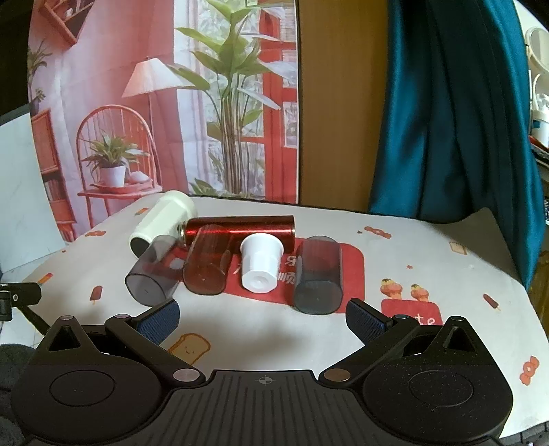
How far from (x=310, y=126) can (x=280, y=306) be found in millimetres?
565

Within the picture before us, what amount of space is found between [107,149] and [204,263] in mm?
813

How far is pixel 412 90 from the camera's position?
1.268 ft

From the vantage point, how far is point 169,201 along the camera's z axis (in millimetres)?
453

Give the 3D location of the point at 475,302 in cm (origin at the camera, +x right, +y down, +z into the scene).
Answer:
(33.1, 9.8, 29.6)

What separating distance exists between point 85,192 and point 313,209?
3.208 ft

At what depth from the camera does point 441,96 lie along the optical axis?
34.3 centimetres

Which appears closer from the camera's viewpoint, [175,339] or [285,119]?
[175,339]

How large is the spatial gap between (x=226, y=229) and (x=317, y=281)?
0.180 meters

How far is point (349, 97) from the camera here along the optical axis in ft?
1.783

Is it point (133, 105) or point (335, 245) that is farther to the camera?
point (133, 105)

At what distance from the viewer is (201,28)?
572 mm

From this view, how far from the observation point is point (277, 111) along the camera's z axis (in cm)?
71.2

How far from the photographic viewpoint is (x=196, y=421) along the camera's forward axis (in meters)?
0.039

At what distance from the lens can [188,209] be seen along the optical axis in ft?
1.530

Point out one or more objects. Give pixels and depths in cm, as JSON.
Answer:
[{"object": "red cup", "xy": [208, 262], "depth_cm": 33.0}, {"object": "tablecloth", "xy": [309, 346], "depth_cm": 27.6}]

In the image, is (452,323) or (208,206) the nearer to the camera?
(452,323)

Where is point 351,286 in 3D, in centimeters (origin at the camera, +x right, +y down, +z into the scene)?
(12.8, 6.9, 36.1)
